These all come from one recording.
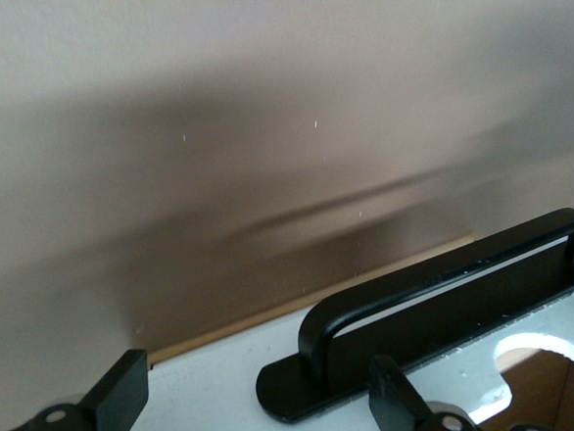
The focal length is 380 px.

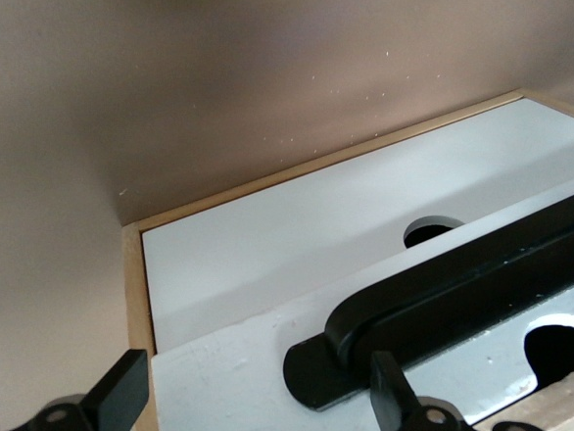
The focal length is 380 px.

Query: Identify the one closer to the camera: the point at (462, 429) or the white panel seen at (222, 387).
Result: The closer one is the point at (462, 429).
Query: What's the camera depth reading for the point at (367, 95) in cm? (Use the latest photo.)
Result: Looks like 27.4 centimeters.
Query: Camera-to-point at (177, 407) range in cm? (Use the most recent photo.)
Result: About 17.1 centimeters.
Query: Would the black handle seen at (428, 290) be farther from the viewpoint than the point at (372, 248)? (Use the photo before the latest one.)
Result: No.
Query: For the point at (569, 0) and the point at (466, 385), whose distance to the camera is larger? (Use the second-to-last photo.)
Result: My answer is the point at (569, 0).
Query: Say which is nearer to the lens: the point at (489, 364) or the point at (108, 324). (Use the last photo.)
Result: The point at (489, 364) is in front.
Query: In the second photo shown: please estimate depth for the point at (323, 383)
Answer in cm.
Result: Its depth is about 16.7 centimeters.
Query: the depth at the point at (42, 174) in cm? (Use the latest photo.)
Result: 21.8 centimeters or so.
